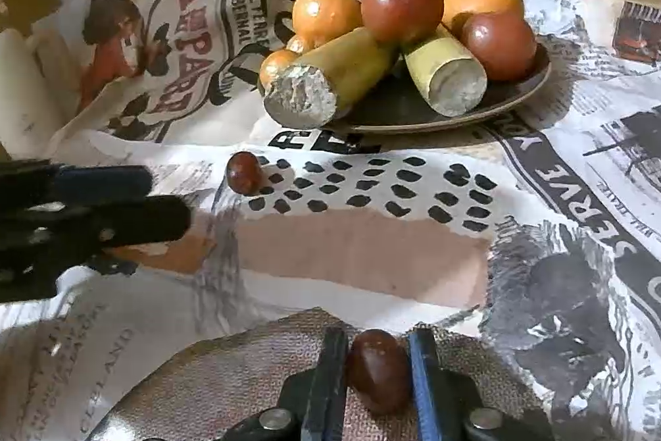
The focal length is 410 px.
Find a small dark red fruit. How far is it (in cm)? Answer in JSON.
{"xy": [243, 171], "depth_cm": 19.6}
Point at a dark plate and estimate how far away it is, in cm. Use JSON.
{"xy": [524, 91], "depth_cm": 20.9}
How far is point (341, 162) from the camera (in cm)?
21.1
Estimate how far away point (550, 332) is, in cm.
12.2
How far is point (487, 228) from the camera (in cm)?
16.1
